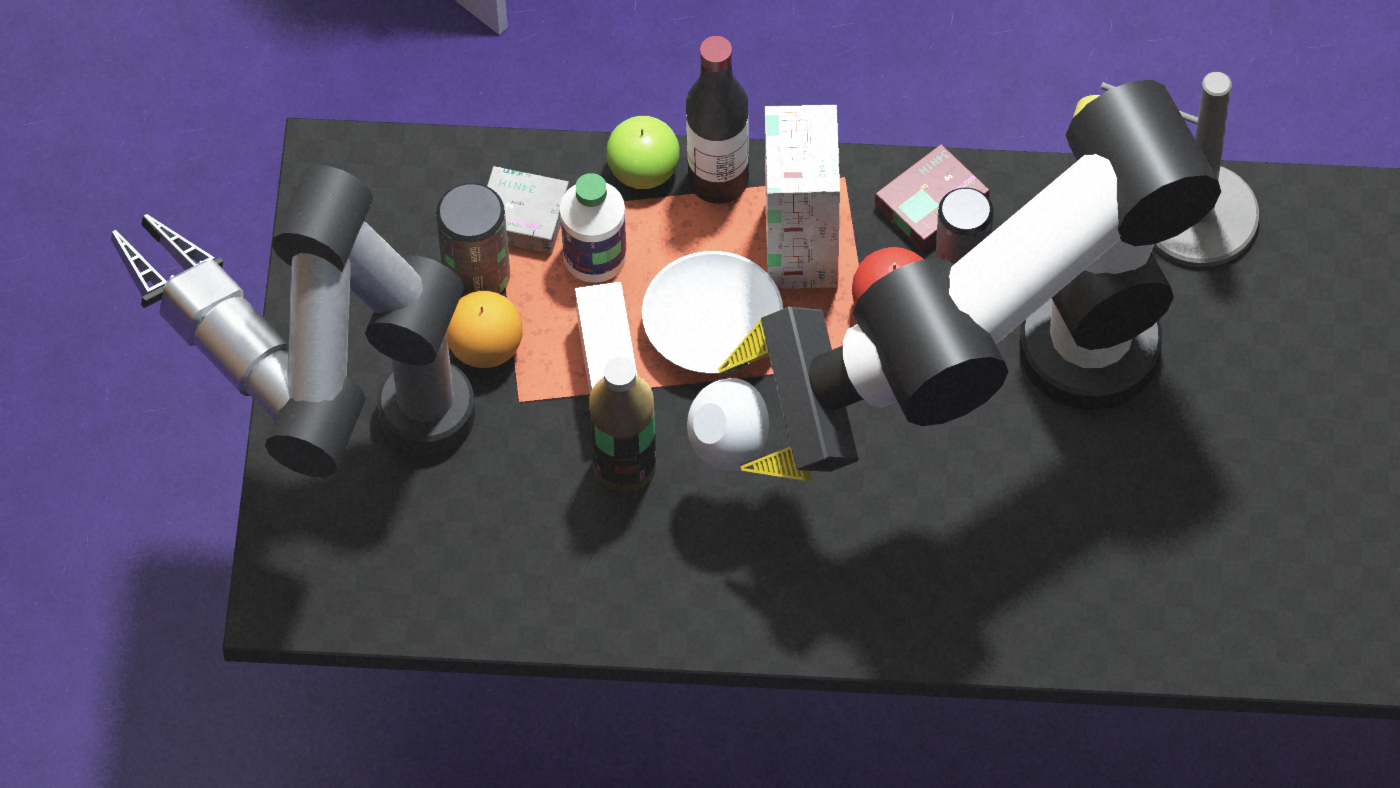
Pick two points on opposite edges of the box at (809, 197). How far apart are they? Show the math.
True size ~ 7.0 cm
Edge pixels: (765, 197), (839, 197)
Size in pixels = 839 - 765 = 74 px
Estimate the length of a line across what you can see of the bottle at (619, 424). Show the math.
True size ~ 5.9 cm
Edge pixels: (591, 426), (654, 422)
Size in pixels = sqrt((654 - 591)**2 + (426 - 422)**2) = 63 px
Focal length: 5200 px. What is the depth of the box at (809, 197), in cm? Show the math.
Distance = focal length * true size / size in pixels = 5200 * 7.0 / 74 = 491.9 cm
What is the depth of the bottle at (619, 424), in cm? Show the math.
Distance = focal length * true size / size in pixels = 5200 * 5.9 / 63 = 487.0 cm
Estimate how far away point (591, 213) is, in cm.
498.9
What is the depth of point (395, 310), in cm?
479.4
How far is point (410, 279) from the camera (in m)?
4.792
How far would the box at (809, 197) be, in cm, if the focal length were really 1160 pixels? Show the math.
Distance = focal length * true size / size in pixels = 1160 * 7.0 / 74 = 109.7 cm
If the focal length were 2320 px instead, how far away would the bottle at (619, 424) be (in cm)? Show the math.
Distance = focal length * true size / size in pixels = 2320 * 5.9 / 63 = 217.3 cm
